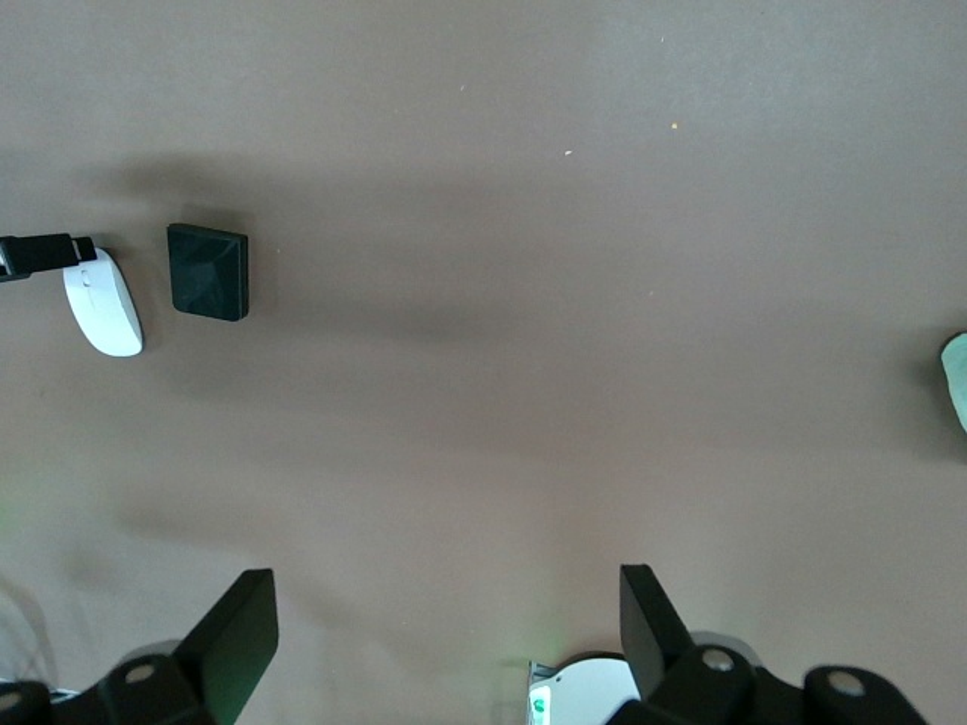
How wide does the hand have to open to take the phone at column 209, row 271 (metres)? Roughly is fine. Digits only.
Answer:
0.08
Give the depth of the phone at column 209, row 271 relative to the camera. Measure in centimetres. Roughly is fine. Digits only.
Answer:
54
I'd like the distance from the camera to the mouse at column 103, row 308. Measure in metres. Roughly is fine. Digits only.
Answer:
0.57
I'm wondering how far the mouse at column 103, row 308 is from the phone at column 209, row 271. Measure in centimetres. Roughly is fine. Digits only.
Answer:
13
